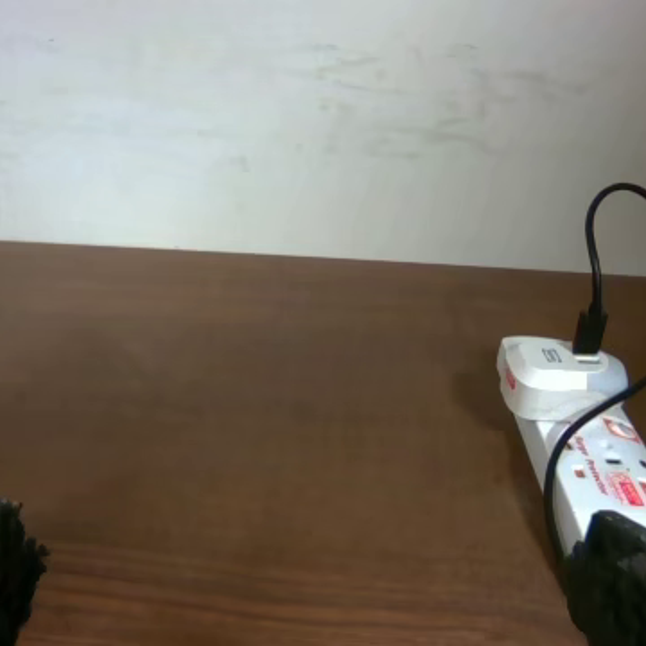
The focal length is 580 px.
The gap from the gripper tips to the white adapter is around 29.0 centimetres.
